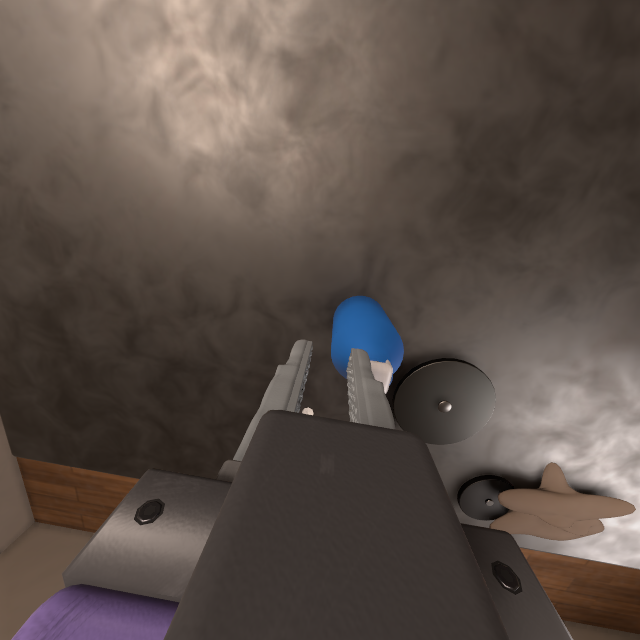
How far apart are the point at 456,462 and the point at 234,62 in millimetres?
596

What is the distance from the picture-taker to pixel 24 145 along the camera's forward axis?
305 mm

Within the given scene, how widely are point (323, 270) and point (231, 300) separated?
132mm

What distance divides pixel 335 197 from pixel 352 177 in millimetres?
28

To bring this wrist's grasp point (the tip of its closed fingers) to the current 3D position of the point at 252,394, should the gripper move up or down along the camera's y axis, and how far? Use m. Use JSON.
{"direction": "down", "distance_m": 0.090}

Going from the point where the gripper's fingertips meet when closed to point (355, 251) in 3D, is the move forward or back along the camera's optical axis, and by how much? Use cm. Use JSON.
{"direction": "forward", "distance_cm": 14.8}

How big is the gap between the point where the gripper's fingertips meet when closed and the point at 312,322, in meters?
0.182

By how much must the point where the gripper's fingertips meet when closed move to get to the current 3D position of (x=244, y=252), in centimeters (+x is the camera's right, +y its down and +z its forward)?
(-10.3, -11.0, 15.8)

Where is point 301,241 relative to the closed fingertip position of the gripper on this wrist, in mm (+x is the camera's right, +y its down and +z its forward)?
(-30, -121, 149)

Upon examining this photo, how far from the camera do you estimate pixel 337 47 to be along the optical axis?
256 millimetres

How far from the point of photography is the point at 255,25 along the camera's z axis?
0.838ft

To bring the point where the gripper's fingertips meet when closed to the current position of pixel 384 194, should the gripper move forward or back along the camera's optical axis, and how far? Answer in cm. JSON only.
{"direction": "forward", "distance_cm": 12.6}

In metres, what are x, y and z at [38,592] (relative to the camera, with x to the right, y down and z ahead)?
(-1.520, 1.471, 1.371)

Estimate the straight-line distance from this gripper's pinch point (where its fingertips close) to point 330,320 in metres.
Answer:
0.179

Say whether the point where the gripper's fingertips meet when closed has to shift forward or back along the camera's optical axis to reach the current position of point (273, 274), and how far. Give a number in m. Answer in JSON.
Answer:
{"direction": "forward", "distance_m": 0.164}

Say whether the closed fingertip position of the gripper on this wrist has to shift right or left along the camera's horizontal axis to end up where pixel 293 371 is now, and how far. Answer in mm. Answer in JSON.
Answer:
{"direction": "left", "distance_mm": 20}

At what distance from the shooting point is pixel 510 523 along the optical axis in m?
0.406

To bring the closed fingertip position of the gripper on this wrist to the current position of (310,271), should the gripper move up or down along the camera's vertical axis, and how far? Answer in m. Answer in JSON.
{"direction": "up", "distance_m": 0.086}

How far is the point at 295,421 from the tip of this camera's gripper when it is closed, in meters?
0.122

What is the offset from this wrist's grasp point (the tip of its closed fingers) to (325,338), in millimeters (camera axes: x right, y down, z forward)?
(1, 2, 185)
